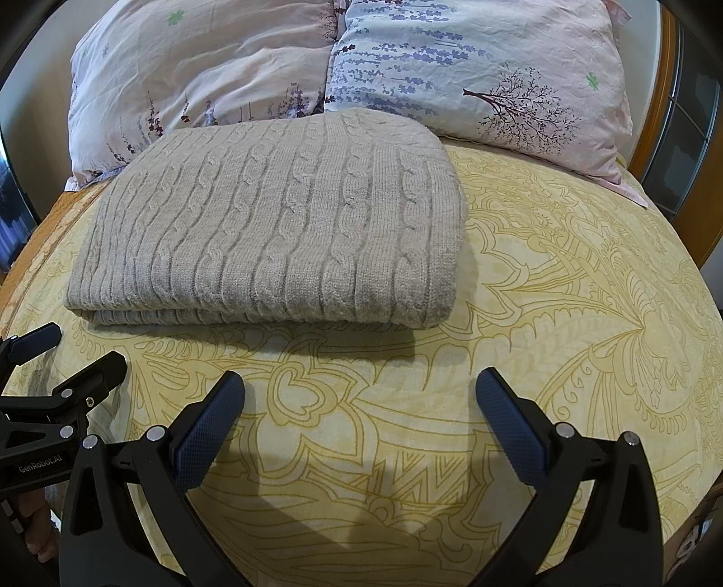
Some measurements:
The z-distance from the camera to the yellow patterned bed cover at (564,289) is 141 millimetres.
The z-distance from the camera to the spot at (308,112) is 270 millimetres.
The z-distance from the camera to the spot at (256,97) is 243 millimetres.
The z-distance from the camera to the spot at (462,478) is 84 millimetres.
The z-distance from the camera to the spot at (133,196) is 120 millimetres.
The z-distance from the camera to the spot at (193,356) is 118 millimetres.
